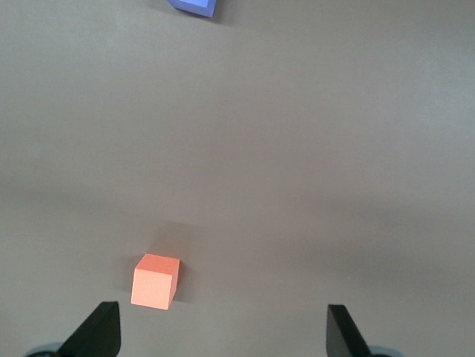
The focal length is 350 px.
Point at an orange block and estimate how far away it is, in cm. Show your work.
Pixel: (155, 271)
Opposite edges: (150, 306), (159, 256)
Size in the image = sqrt((159 - 150)^2 + (306 - 256)^2) = 51 px
Actual size: about 8.2 cm
Depth = focal length * actual size / size in the image = 350 * 8.2 / 51 = 56.3 cm
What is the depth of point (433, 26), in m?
0.515
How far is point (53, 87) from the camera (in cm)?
54.1
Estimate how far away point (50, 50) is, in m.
0.528
